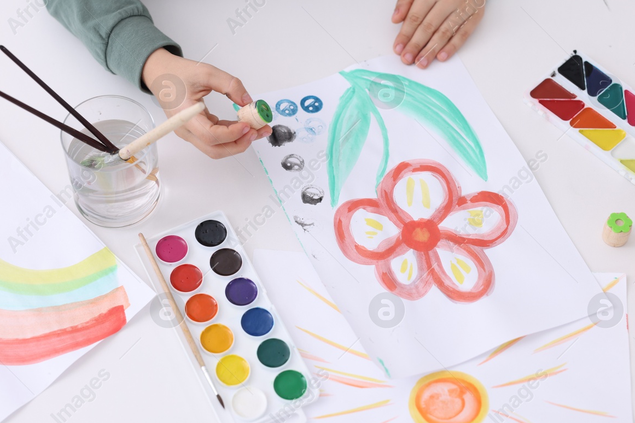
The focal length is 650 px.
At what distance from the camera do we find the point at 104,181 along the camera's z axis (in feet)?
2.31

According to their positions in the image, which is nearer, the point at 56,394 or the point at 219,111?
the point at 56,394

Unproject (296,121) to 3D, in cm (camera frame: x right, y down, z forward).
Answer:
(-3, -12, 83)

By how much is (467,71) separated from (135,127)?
1.46 feet

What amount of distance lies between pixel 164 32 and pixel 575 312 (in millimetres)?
631

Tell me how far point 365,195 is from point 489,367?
0.24m

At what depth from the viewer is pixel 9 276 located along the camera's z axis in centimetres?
71

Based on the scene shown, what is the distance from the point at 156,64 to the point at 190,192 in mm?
170

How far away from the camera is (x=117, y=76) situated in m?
0.86

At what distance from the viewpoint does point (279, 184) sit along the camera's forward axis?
2.58ft

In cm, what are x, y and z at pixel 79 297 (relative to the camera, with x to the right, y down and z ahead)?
(-26, 9, 71)

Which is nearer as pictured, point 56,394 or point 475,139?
point 56,394

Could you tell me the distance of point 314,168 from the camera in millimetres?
800

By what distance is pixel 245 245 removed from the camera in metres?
0.75

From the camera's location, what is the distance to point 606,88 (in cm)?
87

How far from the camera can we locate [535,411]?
67 cm

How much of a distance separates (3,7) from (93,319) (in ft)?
1.64

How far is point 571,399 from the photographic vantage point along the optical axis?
2.22 feet

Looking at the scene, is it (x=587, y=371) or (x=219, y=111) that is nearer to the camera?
(x=587, y=371)

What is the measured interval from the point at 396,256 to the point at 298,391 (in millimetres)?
191

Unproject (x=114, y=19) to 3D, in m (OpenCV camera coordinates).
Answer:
(-0.26, -0.25, 0.82)
